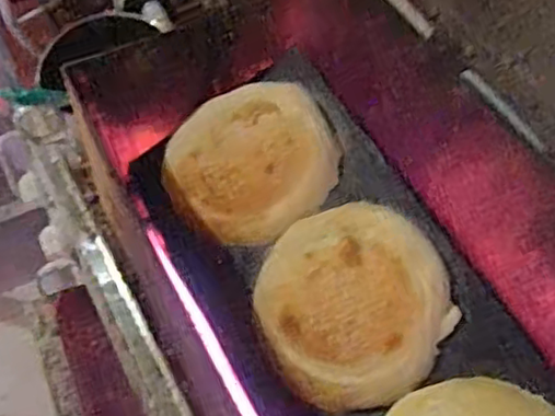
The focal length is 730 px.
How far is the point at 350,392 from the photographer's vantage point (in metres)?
0.501

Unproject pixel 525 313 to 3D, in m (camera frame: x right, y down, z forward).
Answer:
(0.207, 0.088, 0.618)

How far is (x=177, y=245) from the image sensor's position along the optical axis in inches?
25.53

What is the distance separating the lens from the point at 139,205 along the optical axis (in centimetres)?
66.0

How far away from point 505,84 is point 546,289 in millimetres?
170

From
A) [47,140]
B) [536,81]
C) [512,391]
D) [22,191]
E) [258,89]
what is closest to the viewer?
[512,391]

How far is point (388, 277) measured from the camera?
0.507 meters

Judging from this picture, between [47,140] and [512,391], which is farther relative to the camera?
[47,140]

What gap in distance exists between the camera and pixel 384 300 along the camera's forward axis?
50.0 centimetres

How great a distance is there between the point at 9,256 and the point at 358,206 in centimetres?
96.3

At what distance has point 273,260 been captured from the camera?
562mm

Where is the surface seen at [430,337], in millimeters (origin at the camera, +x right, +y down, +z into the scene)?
(104, 88, 501)

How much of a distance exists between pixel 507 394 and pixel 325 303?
0.429 feet

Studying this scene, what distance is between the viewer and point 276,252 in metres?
0.566

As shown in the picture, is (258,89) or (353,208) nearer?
(353,208)

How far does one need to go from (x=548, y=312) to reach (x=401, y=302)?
0.564 feet

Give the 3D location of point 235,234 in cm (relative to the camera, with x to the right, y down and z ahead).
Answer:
(-3.4, 2.2, 58.4)

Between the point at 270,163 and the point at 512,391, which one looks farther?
the point at 270,163

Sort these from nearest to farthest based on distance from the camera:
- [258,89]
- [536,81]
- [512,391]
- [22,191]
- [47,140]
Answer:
[512,391] → [536,81] → [258,89] → [47,140] → [22,191]

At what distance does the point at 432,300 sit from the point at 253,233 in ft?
0.503

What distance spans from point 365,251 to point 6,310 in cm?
107.4

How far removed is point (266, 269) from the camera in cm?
55.7

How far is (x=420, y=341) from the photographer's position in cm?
50.0
